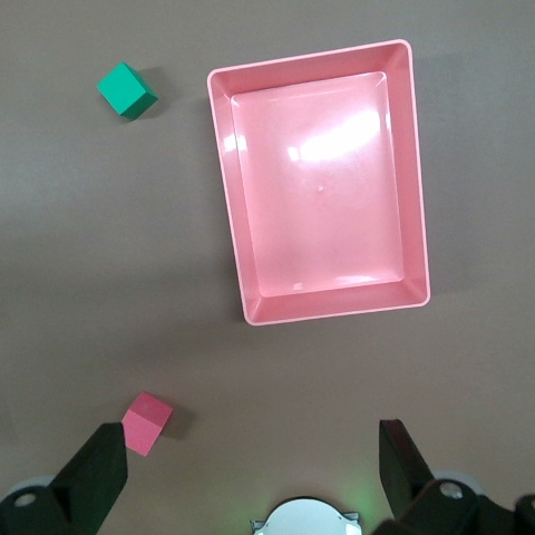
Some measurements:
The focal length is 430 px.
State whether the tray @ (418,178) appears left or right of the gripper.
(A) right
(B) left
A

How much more must the gripper move forward for its fingers to be level with the tray?
(A) 73 cm
(B) 20 cm
(C) 38 cm
C

Which one, up or down in the camera frame, makes the tool point straight at the tray?
(A) down
(B) up
B

